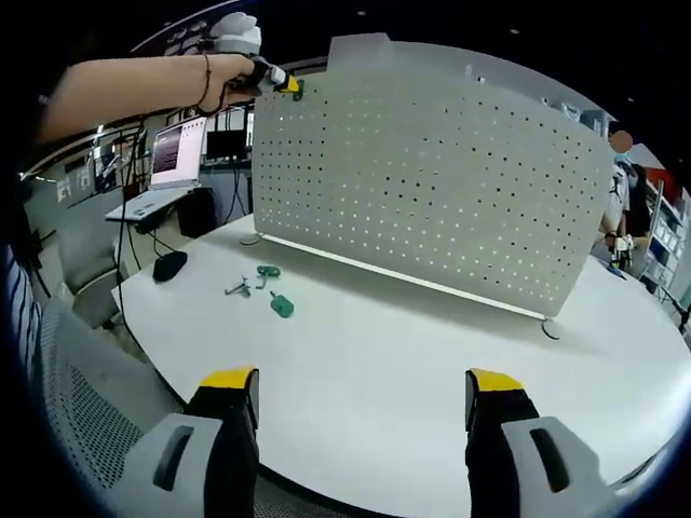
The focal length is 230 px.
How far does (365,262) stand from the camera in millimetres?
446

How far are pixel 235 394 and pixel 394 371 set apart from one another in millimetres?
213

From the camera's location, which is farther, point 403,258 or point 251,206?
point 251,206

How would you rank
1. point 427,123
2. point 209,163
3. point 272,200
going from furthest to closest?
point 209,163 > point 272,200 > point 427,123

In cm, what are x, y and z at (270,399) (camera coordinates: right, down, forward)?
(-9.5, 14.4, 19.9)

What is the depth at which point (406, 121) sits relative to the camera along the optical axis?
11.85 inches

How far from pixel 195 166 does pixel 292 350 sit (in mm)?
650

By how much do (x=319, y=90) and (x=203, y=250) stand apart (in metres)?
0.430

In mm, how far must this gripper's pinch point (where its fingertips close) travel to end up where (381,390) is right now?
132

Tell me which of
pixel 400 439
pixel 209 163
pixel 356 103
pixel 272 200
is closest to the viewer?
pixel 400 439

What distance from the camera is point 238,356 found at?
0.239m

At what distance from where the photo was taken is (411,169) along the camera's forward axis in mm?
335

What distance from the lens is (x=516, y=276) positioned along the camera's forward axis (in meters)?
0.337

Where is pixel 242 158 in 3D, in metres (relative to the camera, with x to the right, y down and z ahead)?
(-1.564, -1.430, 2.520)

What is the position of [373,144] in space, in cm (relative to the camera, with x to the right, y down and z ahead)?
(2.2, -19.9, 33.8)

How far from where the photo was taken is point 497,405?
64 mm

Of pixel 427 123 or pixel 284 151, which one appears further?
pixel 284 151

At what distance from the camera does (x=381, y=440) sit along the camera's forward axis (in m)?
0.174

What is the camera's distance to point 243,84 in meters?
0.223

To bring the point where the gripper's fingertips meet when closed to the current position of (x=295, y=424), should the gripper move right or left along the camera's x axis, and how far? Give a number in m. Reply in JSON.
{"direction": "left", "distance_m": 0.075}

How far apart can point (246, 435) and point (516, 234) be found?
40.7cm

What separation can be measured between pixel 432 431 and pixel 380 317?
0.600 feet

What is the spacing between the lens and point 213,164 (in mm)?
2200

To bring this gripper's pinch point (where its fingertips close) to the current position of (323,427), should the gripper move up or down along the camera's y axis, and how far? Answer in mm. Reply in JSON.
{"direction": "down", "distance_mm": 105}

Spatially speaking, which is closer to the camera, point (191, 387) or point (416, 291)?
point (191, 387)

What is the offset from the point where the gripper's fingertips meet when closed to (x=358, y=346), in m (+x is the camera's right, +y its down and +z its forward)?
(-0.012, 0.050, 0.153)

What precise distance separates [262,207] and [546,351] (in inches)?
25.64
